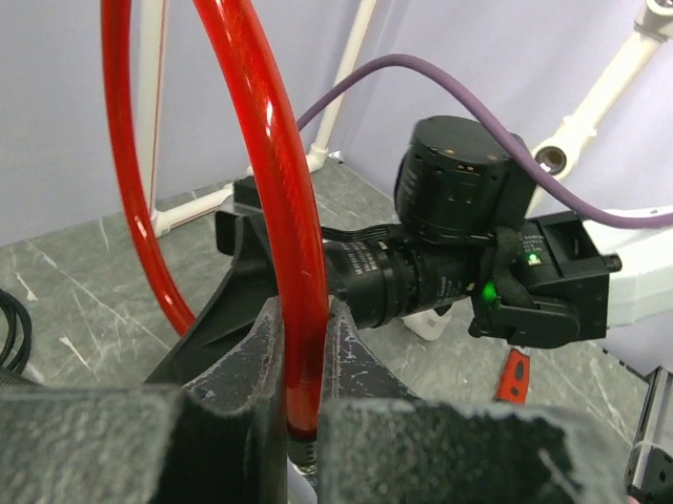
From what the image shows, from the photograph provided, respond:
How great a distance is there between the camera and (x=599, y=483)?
3.1 cm

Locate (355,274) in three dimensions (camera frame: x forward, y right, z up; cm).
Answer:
(25.3, 1.1, -1.3)

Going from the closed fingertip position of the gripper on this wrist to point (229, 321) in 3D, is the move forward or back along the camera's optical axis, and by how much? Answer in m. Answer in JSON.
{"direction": "forward", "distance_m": 0.081}

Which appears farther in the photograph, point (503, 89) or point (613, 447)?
point (503, 89)

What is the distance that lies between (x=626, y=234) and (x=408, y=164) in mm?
144

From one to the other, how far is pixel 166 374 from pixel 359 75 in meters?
0.218

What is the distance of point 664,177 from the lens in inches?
25.24

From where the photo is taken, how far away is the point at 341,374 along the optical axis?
8.5 cm

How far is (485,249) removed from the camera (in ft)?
0.890

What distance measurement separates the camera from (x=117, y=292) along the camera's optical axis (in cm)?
53.5

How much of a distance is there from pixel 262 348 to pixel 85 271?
0.529m

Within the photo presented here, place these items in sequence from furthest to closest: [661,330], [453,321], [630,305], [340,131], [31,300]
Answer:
1. [340,131]
2. [661,330]
3. [453,321]
4. [31,300]
5. [630,305]

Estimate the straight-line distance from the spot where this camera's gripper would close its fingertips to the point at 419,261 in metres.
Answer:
0.133

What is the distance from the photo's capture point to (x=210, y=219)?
2.242 ft

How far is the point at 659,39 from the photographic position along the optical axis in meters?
0.363

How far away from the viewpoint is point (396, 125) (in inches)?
34.89

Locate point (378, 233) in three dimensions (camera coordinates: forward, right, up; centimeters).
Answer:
(28.0, 2.5, 1.1)

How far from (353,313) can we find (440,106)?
2.169ft

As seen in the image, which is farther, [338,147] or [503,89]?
[338,147]

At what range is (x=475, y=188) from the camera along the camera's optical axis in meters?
0.240

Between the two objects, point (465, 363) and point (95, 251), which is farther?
point (465, 363)

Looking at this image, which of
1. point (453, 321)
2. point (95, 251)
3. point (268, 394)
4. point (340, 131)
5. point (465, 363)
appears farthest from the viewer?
point (340, 131)

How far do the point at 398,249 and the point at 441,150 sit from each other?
6.4cm

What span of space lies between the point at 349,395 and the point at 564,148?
0.408m

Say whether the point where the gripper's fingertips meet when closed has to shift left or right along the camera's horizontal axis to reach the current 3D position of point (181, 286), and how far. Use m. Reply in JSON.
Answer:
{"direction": "left", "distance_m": 0.189}

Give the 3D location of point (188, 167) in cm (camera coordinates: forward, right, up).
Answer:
(69.7, -22.7, 13.0)

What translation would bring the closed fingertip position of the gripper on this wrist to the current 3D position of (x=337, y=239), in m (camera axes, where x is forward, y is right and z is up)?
(0.122, 0.007, 0.026)
